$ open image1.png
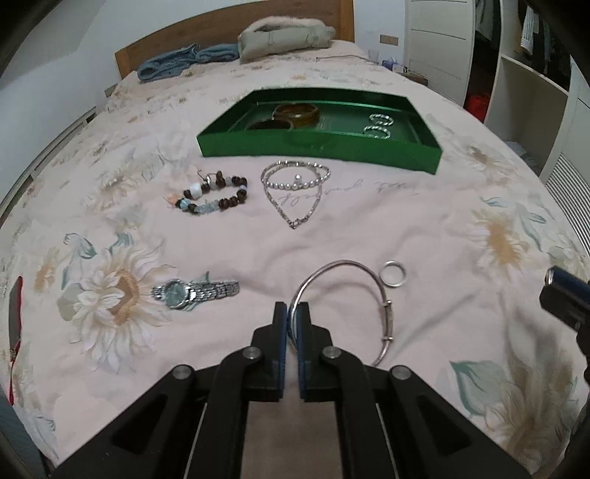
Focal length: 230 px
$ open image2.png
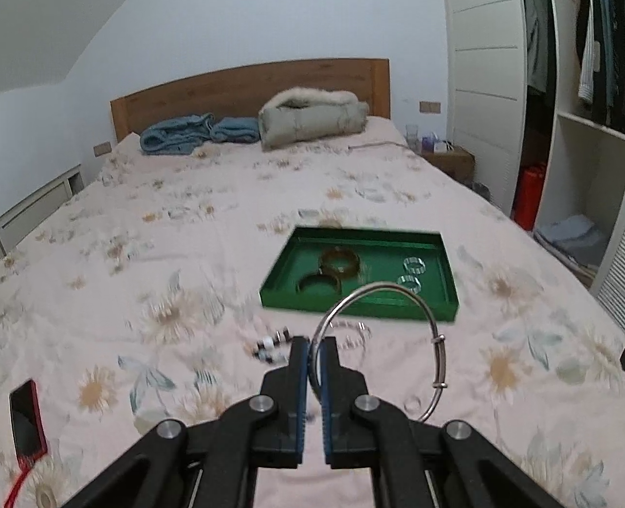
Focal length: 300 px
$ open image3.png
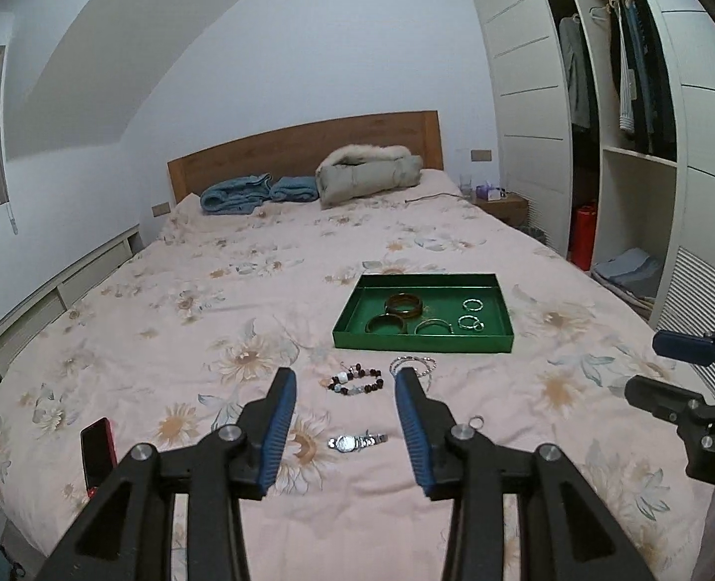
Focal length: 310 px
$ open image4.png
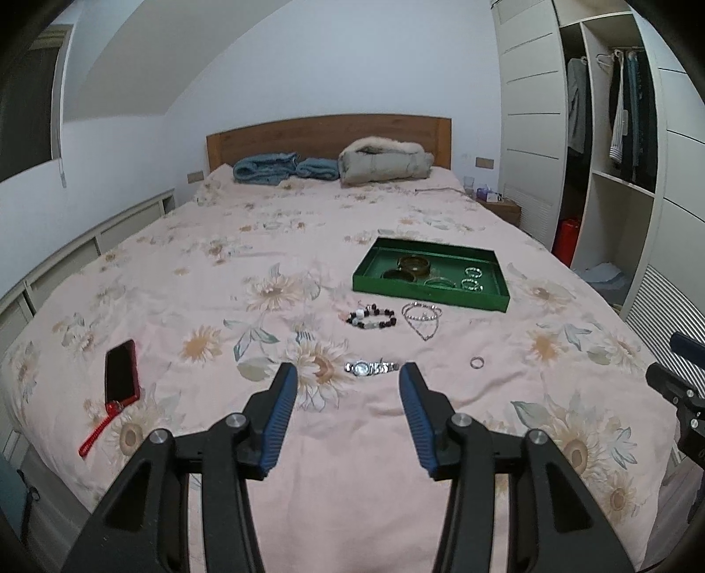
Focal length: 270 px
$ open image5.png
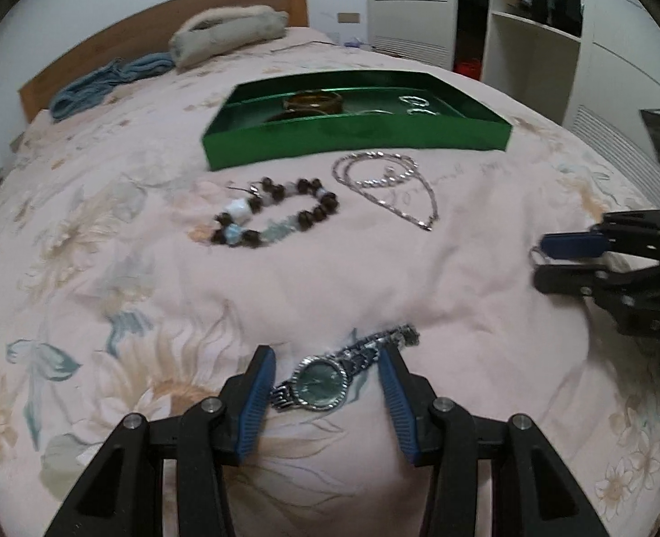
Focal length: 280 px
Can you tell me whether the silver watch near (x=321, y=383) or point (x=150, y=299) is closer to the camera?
the silver watch near (x=321, y=383)
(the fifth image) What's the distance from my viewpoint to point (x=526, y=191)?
roughly 18.4 centimeters
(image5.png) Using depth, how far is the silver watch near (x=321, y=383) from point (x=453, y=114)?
roughly 35.6 centimeters
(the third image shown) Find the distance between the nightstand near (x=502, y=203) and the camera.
roughly 166.5 centimeters
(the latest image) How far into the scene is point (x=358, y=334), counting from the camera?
roughly 11.9 centimeters
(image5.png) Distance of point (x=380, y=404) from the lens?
roughly 9.9 centimeters
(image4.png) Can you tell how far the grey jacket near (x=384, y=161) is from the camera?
roughly 138.2 centimeters
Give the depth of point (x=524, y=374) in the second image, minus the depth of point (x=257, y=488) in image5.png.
22.1 centimeters
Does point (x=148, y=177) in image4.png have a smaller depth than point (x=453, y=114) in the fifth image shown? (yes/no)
no
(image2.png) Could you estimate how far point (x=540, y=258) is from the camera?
roughly 50.9 centimeters
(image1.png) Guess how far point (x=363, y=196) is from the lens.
roughly 19.5 centimeters
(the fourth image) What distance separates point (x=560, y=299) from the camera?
roughly 44.9 centimeters
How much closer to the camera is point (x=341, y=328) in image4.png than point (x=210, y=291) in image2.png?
7.2 centimeters
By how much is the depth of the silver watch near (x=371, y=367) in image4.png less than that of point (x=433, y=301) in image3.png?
25.0 centimeters
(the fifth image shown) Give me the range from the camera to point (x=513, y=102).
roughly 37.7 centimeters
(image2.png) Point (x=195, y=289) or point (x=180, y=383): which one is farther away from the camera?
point (x=195, y=289)
